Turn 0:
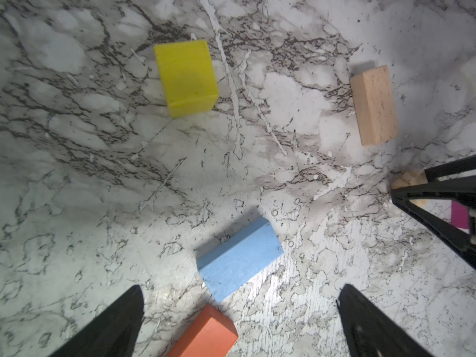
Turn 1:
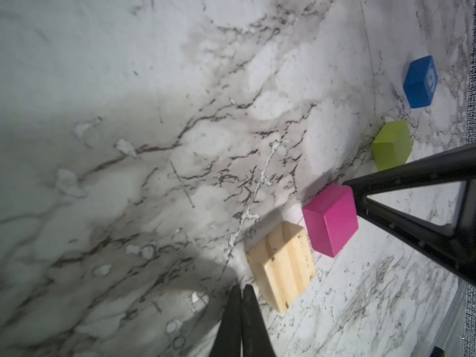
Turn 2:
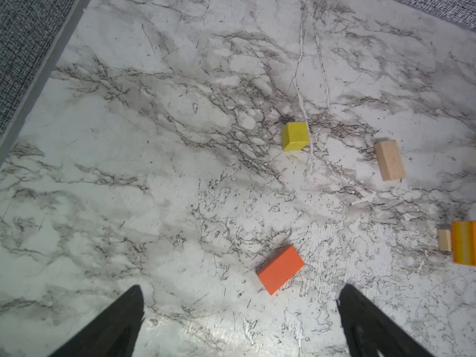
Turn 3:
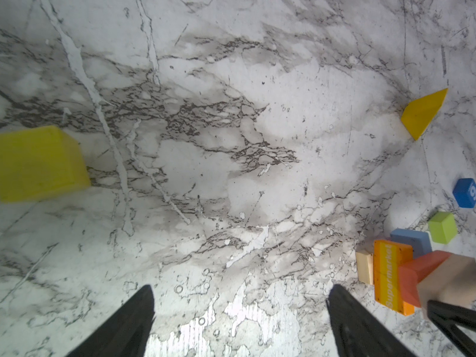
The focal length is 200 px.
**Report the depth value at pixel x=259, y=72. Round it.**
It's about 18 centimetres away.

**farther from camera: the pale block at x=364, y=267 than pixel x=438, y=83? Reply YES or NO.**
NO

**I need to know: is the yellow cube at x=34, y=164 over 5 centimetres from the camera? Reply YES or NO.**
YES

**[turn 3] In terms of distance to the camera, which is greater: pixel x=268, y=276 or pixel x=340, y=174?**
Pixel x=340, y=174 is farther.

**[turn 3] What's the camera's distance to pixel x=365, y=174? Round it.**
Roughly 23 centimetres.

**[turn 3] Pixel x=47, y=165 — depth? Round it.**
That's 10 centimetres.

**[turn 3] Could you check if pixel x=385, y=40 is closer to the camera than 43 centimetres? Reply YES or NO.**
YES

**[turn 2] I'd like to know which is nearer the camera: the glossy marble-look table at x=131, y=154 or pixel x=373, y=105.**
Closer: the glossy marble-look table at x=131, y=154

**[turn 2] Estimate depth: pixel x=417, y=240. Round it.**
About 31 centimetres from the camera.

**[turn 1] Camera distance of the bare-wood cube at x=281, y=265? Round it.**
Depth: 9 centimetres.

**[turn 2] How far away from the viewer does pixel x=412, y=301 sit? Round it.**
About 29 centimetres from the camera.

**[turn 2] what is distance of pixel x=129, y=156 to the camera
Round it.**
Depth: 28 centimetres.

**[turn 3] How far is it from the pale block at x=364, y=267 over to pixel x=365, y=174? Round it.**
Close to 9 centimetres.

